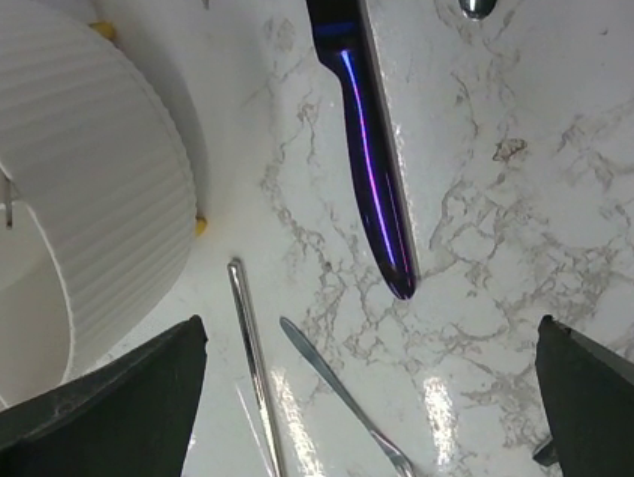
Operator: Not the pixel distance, the real one: how far is the stick near [259, 385] from the blue knife near [364, 146]?
1. 15cm
2. 24cm
3. 38cm
Robot: 1.
Operator: If I'm looking through this camera, how far away is the white divided container near [63, 176]?
1. 9cm
2. 4cm
3. 19cm
Robot: 3.
Operator: How far into the scene is the little fork near [338, 385], counting from the camera?
1. 42cm
2. 61cm
3. 29cm
Robot: 3.
Operator: Tell me the distance between the camera and the blue knife near [364, 146].
1. 23cm
2. 12cm
3. 7cm
Robot: 1.
Operator: dist the white divided container near [63, 176] to the little fork near [338, 385]?
1. 10cm
2. 17cm
3. 6cm
Robot: 2.
Operator: In this picture, how far from the camera is the stick near [259, 385]?
1. 31cm
2. 18cm
3. 10cm
4. 6cm
Robot: 1.
